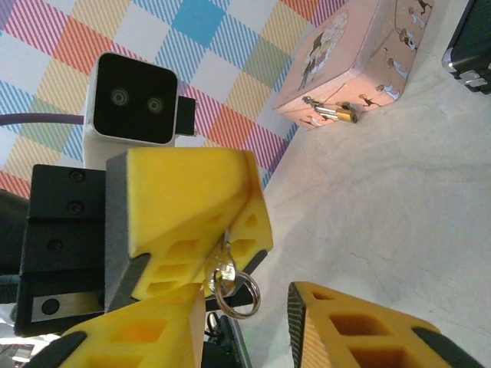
If I tell someone standing where the camera is to look left of the key at (224, 270) to find the padlock at (337, 113), is that correct advice?
no
If a robot used the key at (224, 270)'s position as its estimate of where the padlock at (337, 113) is, which way would that estimate be off in the image, right or left?
left
If I tell someone to run a cable straight from the camera to one object, which needs more cable, the padlock at (337, 113) or the key at (224, 270)?
the padlock
